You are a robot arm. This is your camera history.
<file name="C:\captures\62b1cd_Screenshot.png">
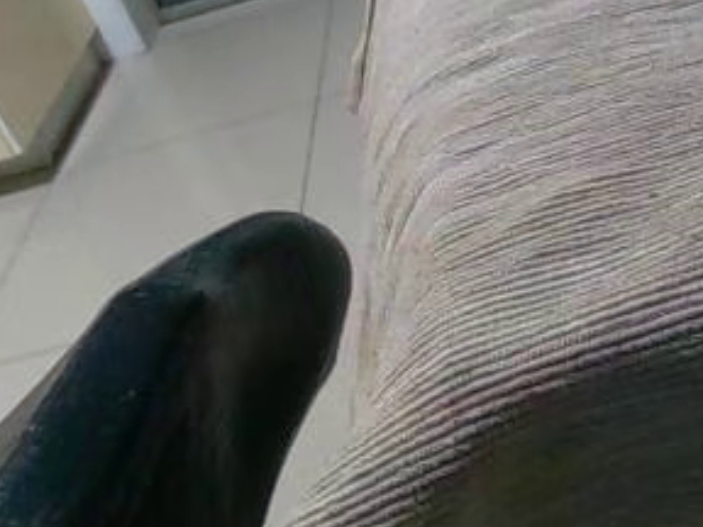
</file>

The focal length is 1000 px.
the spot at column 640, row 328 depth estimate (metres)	0.119
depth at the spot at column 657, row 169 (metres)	0.140
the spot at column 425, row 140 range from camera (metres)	0.174
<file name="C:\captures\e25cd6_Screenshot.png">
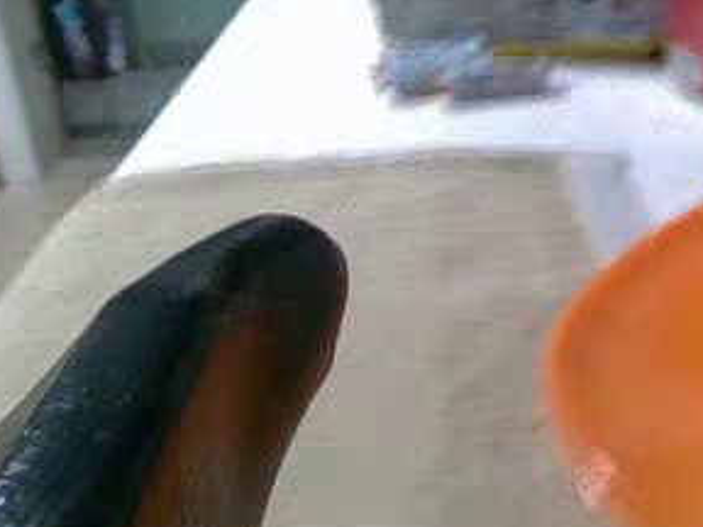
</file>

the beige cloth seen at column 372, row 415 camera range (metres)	0.235
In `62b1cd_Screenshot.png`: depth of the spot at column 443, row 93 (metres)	0.183
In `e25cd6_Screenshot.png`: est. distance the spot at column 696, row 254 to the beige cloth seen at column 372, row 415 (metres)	0.095
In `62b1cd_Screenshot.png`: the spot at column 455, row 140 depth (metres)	0.167
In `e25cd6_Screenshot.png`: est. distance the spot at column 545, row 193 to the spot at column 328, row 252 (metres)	0.227
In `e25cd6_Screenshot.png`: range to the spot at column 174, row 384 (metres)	0.071
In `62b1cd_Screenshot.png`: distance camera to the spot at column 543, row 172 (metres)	0.149
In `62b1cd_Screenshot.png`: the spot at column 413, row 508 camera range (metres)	0.128
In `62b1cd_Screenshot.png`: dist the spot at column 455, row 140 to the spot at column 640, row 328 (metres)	0.059
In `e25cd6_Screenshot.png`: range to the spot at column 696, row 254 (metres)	0.254
